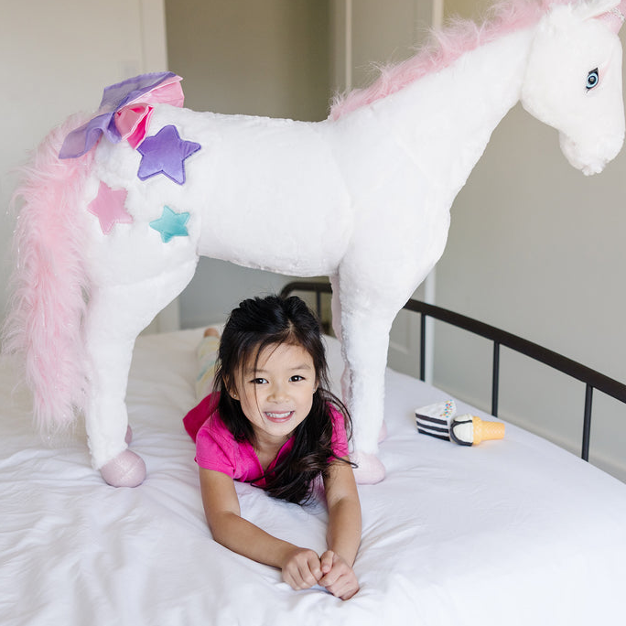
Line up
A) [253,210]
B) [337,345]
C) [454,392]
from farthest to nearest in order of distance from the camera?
1. [454,392]
2. [337,345]
3. [253,210]

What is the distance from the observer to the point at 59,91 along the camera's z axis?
2.44 meters

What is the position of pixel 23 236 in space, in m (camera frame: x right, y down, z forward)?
(-0.41, -0.11, 1.02)

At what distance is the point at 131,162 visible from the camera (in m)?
0.96

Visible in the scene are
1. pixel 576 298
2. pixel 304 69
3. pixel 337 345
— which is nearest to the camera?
pixel 337 345

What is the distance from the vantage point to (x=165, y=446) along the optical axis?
125 centimetres

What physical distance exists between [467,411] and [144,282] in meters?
0.68

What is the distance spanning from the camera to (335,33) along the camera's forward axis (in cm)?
283

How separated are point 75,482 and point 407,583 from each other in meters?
0.56

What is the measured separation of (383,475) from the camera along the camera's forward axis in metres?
1.12

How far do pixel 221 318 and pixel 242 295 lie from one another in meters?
0.16

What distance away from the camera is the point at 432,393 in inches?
57.9

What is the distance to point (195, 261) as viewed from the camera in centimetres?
106

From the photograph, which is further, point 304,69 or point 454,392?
point 304,69

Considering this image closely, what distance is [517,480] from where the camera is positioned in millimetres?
1091

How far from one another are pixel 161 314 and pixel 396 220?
1905 mm

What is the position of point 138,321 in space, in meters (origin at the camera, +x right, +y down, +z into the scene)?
(-0.25, 0.01, 1.05)

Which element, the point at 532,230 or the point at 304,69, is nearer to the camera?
the point at 532,230

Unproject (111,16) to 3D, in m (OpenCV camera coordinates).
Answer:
(-0.69, -1.01, 2.48)

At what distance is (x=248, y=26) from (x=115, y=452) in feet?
9.21

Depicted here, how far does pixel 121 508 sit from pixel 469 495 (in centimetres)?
50

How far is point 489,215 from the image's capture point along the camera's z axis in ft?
7.67
